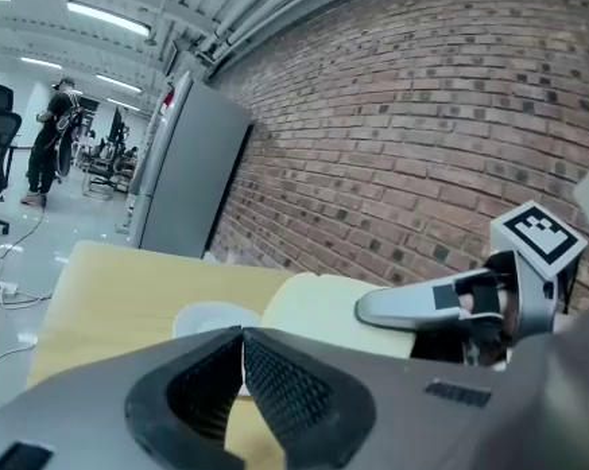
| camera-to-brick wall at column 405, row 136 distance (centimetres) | 70.4 |
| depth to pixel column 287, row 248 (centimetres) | 103.2 |
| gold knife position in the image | No gold knife in view |
